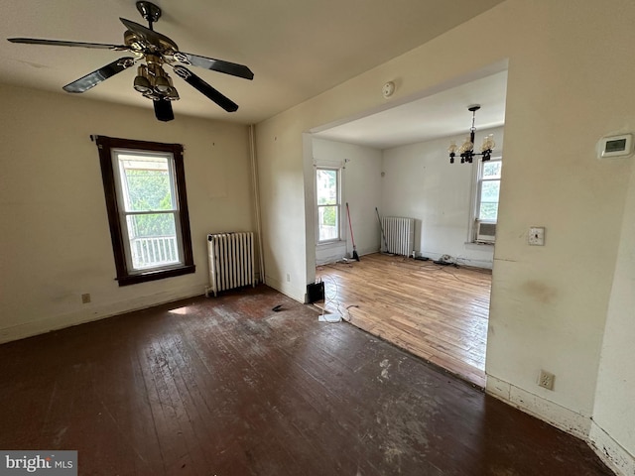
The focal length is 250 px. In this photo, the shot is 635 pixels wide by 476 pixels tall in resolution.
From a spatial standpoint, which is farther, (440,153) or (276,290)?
(440,153)

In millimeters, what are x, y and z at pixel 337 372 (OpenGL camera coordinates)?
(169, -1114, -2092)

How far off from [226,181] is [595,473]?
14.3 feet

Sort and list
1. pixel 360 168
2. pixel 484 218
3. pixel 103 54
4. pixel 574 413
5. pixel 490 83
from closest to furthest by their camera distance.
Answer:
pixel 574 413 → pixel 103 54 → pixel 490 83 → pixel 484 218 → pixel 360 168

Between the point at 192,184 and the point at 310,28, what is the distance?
2658 mm

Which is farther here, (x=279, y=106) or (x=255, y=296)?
(x=255, y=296)

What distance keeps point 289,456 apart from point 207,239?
3019 millimetres

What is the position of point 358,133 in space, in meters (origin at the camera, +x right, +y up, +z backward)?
(0.76, 1.94, -4.68)

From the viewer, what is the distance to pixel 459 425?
157cm

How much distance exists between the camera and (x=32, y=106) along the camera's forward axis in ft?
8.40

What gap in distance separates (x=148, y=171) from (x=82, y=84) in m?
1.81

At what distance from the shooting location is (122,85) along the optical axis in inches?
97.6

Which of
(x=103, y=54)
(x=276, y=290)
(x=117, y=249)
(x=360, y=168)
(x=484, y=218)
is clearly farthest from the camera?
(x=360, y=168)

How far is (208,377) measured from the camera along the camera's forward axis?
206 centimetres

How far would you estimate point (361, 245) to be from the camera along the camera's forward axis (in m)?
6.21

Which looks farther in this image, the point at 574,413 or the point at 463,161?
the point at 463,161

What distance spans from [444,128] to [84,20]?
467 cm

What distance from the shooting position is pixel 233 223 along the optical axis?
4.05m

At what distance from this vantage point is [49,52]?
1891mm

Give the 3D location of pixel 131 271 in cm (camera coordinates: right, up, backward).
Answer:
(-242, -43, -328)

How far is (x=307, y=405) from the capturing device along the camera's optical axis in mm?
1762

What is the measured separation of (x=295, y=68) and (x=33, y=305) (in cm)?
366

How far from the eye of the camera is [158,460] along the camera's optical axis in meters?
1.40
